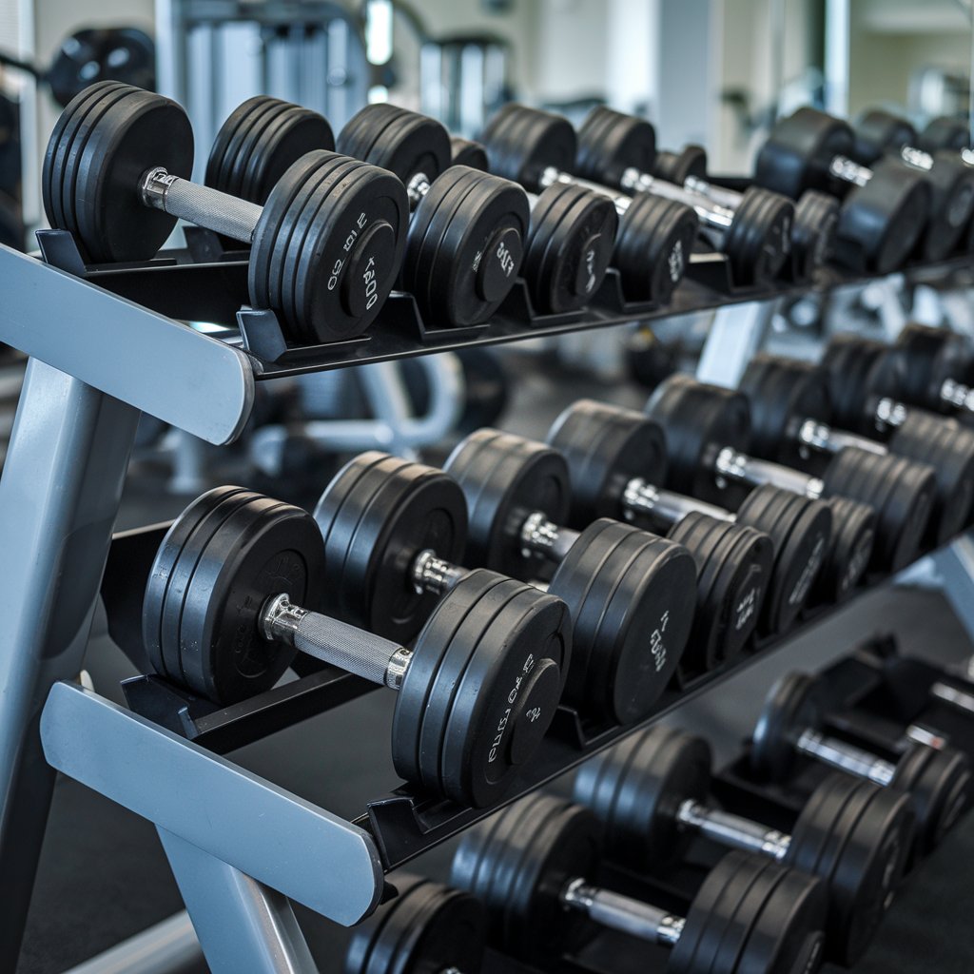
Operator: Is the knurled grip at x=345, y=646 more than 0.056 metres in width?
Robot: No
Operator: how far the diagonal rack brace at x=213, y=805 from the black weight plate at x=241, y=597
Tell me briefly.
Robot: Roughly 0.16 metres.
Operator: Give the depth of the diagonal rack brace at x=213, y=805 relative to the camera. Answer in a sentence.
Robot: It's about 1.41 metres away.
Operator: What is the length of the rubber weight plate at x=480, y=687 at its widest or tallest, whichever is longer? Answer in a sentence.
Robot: It measures roughly 0.17 metres.
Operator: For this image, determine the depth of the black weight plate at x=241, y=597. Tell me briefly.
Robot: Looks like 1.47 metres.
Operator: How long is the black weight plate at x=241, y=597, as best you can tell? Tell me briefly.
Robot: Maybe 0.16 metres.
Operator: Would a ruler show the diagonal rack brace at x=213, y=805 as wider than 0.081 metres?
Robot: No
